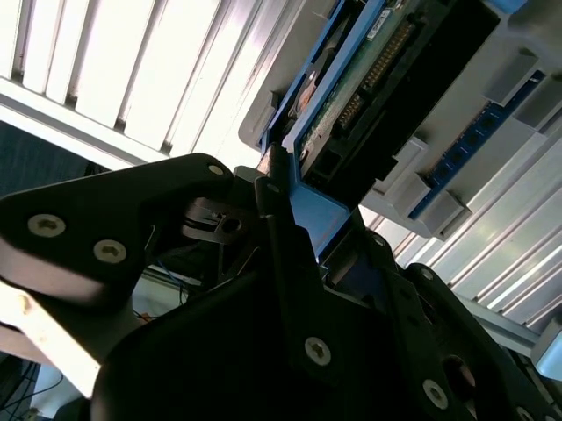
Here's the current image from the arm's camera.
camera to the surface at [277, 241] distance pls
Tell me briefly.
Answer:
Looks like 8.6 centimeters.
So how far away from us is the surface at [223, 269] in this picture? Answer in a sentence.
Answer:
It's 10.6 centimeters away.
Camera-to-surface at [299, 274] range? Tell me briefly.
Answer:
Roughly 8.0 centimeters.
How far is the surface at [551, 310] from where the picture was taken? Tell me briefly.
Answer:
Around 38.6 centimeters.
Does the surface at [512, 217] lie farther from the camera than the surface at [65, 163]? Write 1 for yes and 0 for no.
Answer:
0
